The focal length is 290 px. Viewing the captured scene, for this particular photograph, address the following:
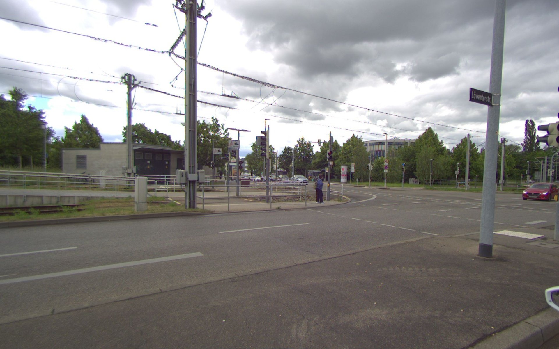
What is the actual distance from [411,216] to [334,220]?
3.27 metres

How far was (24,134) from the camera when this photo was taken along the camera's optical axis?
24375 mm

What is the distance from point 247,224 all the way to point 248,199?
7.18 m

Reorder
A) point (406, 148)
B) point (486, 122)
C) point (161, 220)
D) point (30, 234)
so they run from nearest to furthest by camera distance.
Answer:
point (486, 122) < point (30, 234) < point (161, 220) < point (406, 148)

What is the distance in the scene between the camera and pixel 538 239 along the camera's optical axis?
272 inches

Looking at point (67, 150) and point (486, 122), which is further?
point (67, 150)

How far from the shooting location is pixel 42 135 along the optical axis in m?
25.7

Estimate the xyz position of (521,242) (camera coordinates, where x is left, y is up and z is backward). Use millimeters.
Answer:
(-5427, -1439, -6480)

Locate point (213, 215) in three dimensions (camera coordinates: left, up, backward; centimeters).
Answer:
(232, -128, -978)

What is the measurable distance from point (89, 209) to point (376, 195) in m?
17.3

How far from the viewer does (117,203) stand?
42.0 feet

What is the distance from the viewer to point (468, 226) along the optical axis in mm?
8684

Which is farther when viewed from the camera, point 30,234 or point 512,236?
point 512,236

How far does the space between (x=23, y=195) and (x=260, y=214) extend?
1107 cm

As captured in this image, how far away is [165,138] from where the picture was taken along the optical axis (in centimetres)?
5914

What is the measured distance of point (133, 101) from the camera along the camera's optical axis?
65.0 ft

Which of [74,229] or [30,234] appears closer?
[30,234]

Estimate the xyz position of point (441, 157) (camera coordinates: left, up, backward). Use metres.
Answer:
(-32.54, 3.75, -58.35)

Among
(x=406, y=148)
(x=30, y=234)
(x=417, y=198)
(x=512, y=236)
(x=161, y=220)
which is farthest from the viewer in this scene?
(x=406, y=148)

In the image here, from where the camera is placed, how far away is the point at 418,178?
5616 cm

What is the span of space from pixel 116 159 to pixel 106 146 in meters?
1.57

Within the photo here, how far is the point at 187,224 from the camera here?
26.8 ft

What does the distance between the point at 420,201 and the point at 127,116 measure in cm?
2150
